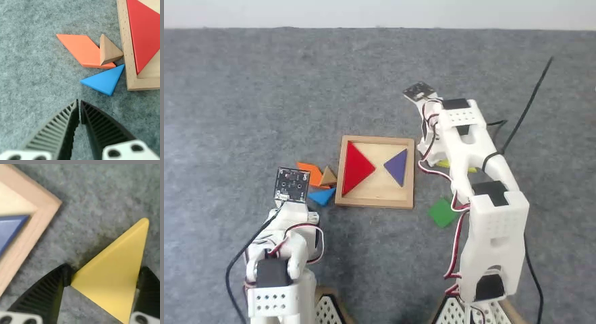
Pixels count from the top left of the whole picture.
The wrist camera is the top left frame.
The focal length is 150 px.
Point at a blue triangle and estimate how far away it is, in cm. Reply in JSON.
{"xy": [104, 80], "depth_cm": 14.8}
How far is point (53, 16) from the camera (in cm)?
18.4
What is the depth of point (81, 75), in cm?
16.1
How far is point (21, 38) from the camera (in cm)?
17.9
